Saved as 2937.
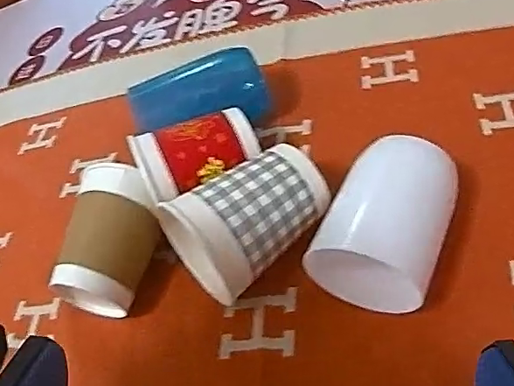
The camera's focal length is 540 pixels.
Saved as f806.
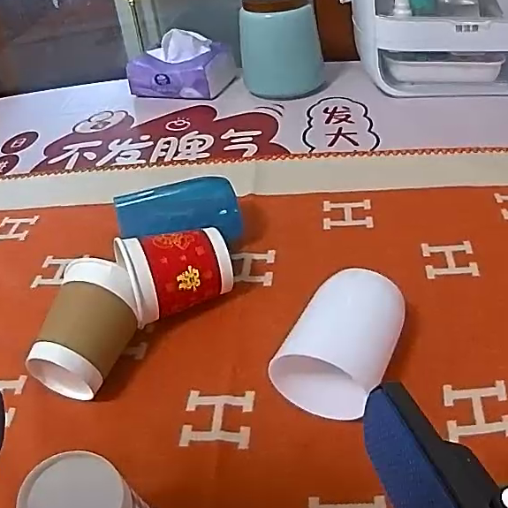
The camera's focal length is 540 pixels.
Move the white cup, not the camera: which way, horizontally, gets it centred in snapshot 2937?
Left
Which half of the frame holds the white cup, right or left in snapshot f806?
Right
